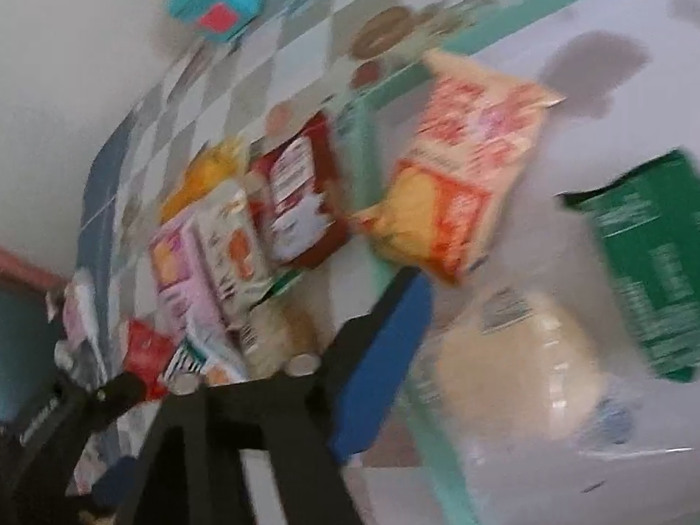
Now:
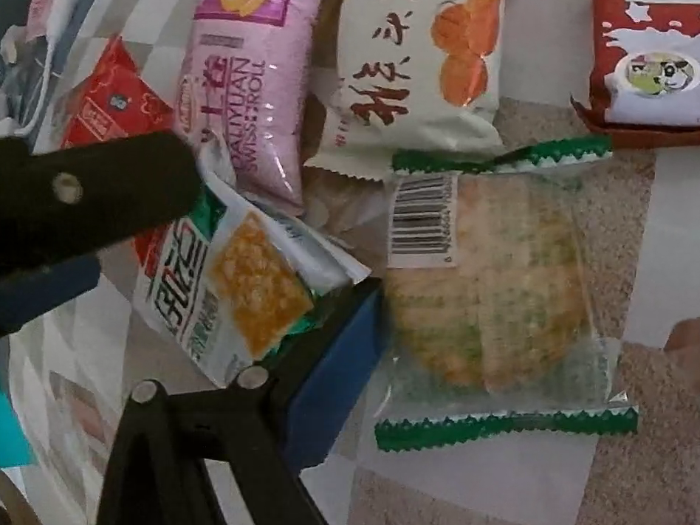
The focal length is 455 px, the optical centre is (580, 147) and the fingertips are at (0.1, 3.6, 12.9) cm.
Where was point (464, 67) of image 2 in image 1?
[243, 265]
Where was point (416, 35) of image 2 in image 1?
[226, 259]
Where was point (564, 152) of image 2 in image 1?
[283, 283]
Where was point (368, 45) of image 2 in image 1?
[218, 271]
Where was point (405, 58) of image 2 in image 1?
[227, 271]
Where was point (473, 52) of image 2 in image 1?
[242, 257]
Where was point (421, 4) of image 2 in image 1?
[222, 245]
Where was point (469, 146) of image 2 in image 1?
[261, 295]
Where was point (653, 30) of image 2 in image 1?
[285, 213]
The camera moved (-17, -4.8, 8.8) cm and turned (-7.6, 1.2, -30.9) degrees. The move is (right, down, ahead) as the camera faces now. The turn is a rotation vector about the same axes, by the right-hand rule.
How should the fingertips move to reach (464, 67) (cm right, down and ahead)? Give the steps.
Match in image 1: (243, 265)
Lens distortion: too large to triangulate
Depth by eye ≈ 11.1 cm
Right of the camera = (x − centre x) × depth ÷ focal length = (464 − 580) × 11.1 ÷ 455 = -2.8 cm
Down from the camera = (y − centre y) × depth ÷ focal length = (67 − 147) × 11.1 ÷ 455 = -2.0 cm
Offset = (right, down, depth) − fingertips = (-2.8, -2.0, 11.1) − (0.1, 3.6, 12.9) = (-2.9, -5.6, -1.8) cm
Would closing now pinch that exact spot? no
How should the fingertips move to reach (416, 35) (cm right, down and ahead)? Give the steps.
Match in image 1: (226, 259)
Lens distortion: too large to triangulate
Depth by eye ≈ 11.3 cm
Right of the camera ≈ -4.4 cm
Down from the camera ≈ -3.0 cm
Offset = (right, down, depth) − fingertips = (-4.4, -3.0, 11.3) − (0.1, 3.6, 12.9) = (-4.5, -6.6, -1.6) cm
Would closing now pinch that exact spot? no
